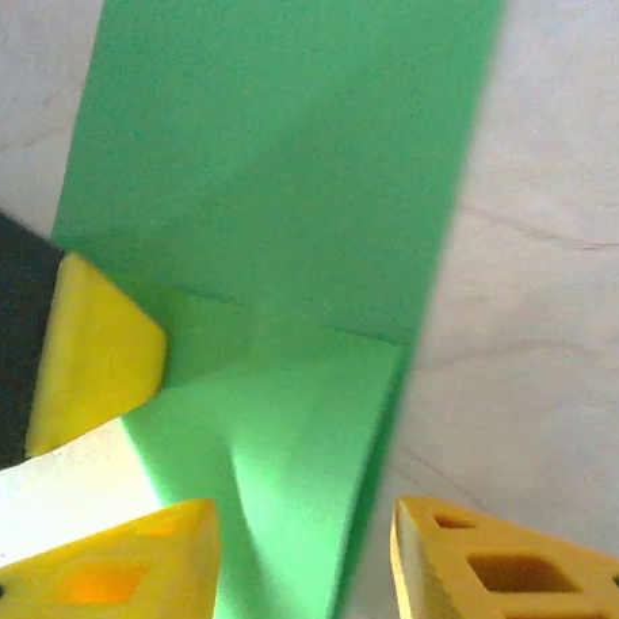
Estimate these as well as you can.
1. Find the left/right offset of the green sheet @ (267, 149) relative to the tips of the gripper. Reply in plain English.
8 mm left, more or less.
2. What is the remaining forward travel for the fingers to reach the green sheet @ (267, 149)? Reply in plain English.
I'd say 55 mm.
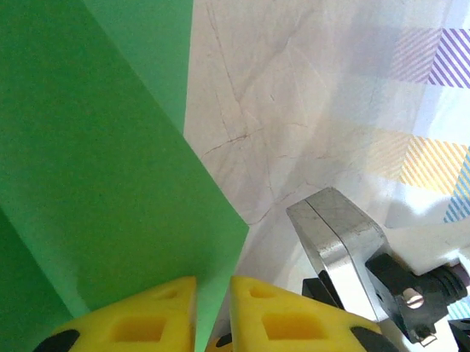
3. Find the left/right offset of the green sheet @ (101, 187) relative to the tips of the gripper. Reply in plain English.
23 mm left, more or less.
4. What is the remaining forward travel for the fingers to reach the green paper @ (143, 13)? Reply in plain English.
I'd say 15 mm.
